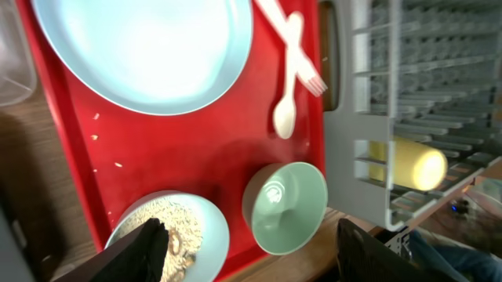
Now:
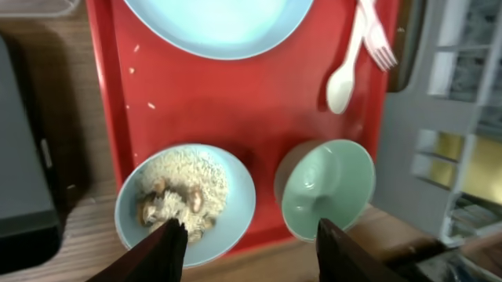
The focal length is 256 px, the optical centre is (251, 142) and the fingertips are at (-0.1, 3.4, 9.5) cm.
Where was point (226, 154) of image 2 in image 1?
[193, 195]
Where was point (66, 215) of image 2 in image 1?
out of view
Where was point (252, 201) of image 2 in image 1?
[225, 231]
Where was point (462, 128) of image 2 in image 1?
[383, 137]
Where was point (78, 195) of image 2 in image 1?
[55, 264]
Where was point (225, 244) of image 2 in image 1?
[208, 277]
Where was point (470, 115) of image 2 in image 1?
[386, 126]
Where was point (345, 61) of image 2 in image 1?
[285, 93]
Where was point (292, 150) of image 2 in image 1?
[253, 178]
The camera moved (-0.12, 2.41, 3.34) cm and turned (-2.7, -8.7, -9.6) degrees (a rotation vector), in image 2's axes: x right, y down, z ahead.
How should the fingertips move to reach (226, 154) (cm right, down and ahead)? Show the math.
Same point in image 1: (193, 195)
Lens distortion: small
Without the rotation = (193, 195) rotated by (2.7, 8.7, 9.6) degrees = (226, 175)
Disparity in y = 175 − 154 = 21 px
Pixels from centre = 175 − 142 = 33 px
Depth = (focal length × move down − pixels from centre × move ahead) ÷ disparity = (256 × 2.41 − 33 × 3.34) ÷ 21 = (616.96 − 110.22) ÷ 21 = 506.74 ÷ 21 = 24.1 cm
Right of the camera = (x − centre x) × depth ÷ focal length = (226 − 251) × 24.1 ÷ 256 = -2.4 cm
Down from the camera = (y − centre y) × depth ÷ focal length = (154 − 142) × 24.1 ÷ 256 = 1.1 cm
From the fingertips = (right, down, depth) − fingertips = (-2.4, 1.1, 24.1) − (-0.1, 3.4, 9.5) = (-2.3, -2.3, 14.6) cm
Between the fingers? no
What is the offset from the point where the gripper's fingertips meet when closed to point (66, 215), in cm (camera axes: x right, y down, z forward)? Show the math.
Same point in image 1: out of view, so can't triangulate
Estimated depth ≈ 21.5 cm
Right of the camera ≈ -15.8 cm
Down from the camera ≈ 6.3 cm
From the fingertips = (right, down, depth) − fingertips = (-15.8, 6.3, 21.5) − (-0.1, 3.4, 9.5) = (-15.7, 2.9, 12.0) cm
Between the fingers? no
